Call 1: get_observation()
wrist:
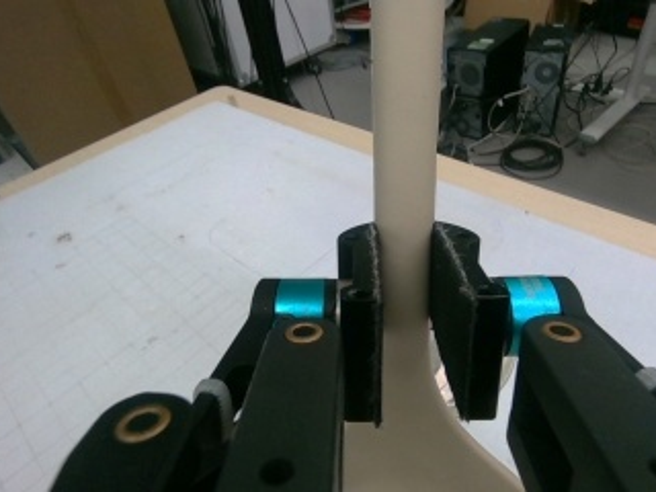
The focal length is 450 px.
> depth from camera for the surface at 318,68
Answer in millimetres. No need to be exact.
2657
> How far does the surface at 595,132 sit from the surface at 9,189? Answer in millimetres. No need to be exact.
1735
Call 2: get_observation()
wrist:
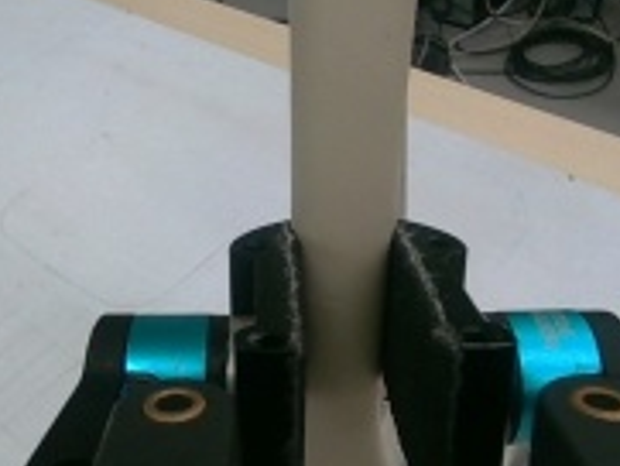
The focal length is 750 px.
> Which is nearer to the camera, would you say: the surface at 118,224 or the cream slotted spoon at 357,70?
cream slotted spoon at 357,70
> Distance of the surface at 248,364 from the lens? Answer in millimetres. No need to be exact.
77
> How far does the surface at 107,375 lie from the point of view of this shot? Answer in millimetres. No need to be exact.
80
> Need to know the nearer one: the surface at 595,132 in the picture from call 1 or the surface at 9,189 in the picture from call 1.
surface at 9,189 in the picture from call 1
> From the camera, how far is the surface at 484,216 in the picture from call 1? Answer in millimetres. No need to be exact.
456
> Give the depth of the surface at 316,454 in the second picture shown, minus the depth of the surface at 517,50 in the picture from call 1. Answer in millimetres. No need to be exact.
-1542
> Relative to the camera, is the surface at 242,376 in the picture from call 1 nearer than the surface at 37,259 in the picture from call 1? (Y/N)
Y
